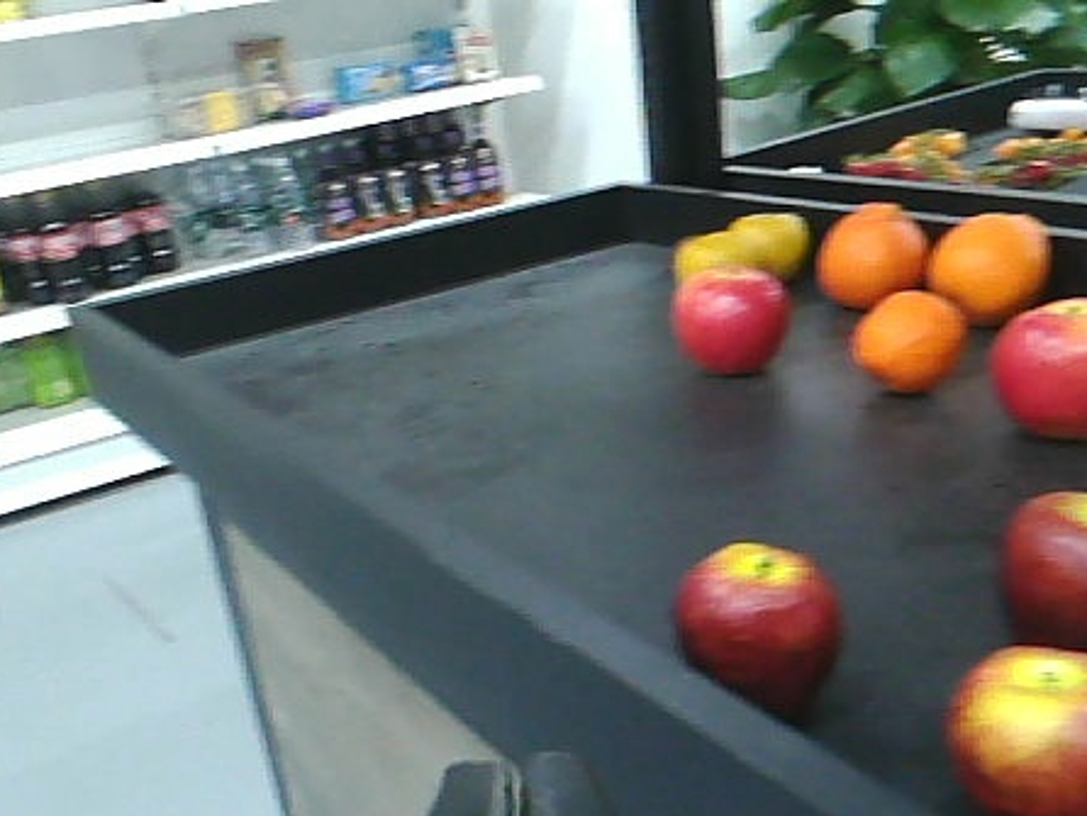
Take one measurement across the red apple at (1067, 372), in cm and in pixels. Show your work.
Physical size ≈ 9.3 cm
Edge pixels: (1067, 300), (1067, 437)
Size in pixels = 437 − 300 = 137 px
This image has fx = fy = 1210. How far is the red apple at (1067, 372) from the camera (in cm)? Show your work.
Depth = focal length × physical size / size in pixels = 1210 × 9.3 / 137 = 82.1 cm
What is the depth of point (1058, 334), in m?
0.810
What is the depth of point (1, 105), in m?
2.867
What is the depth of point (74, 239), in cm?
280.5
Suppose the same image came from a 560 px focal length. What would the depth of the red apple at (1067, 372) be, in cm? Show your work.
Depth = focal length × physical size / size in pixels = 560 × 9.3 / 137 = 38.0 cm
